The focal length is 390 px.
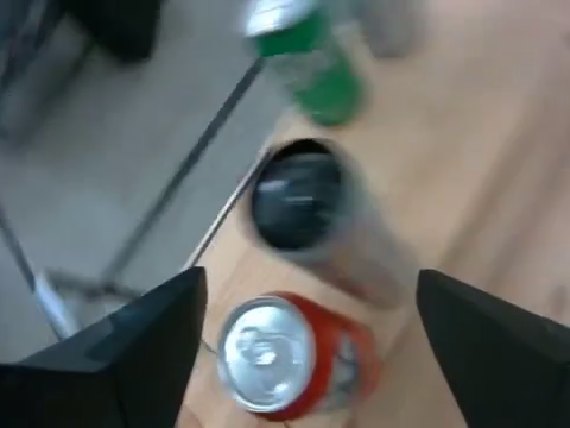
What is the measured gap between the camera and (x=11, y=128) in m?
2.625

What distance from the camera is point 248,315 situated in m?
0.195

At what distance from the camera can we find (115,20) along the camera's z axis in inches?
78.39

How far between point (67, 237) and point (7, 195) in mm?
784

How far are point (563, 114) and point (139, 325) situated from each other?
1.226 ft

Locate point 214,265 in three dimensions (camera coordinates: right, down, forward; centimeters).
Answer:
(-6.8, 5.0, 37.0)

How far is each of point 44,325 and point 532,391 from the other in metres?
2.158

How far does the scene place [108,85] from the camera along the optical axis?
2.250m

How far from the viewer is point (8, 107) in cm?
275.6

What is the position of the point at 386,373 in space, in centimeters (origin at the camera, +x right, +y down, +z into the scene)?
(8.2, 13.0, 31.2)

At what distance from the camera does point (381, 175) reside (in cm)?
32.4

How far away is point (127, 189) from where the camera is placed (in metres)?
1.848

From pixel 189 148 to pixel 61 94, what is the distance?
134.5 centimetres

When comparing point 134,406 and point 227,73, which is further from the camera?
point 227,73

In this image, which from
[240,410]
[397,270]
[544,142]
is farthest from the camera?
[240,410]

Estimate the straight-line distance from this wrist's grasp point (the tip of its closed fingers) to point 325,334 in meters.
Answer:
0.092

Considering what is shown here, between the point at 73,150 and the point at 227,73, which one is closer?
the point at 227,73

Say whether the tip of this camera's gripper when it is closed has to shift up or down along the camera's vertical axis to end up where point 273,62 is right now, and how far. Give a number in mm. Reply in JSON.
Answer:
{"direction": "up", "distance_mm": 133}

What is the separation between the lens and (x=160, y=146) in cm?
184.2

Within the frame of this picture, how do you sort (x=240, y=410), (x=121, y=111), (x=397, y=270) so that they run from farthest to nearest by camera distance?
(x=121, y=111)
(x=240, y=410)
(x=397, y=270)

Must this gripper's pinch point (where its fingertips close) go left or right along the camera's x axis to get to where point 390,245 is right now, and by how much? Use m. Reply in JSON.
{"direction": "right", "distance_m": 0.055}

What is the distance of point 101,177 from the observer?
1.979 meters

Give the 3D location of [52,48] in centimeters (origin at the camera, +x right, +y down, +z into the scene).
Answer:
(-162.8, -116.1, 265.0)

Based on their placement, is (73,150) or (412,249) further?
(73,150)

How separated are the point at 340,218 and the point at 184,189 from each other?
1582 millimetres

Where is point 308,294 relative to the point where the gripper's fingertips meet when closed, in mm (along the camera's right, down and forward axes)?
(11, 46, 208)
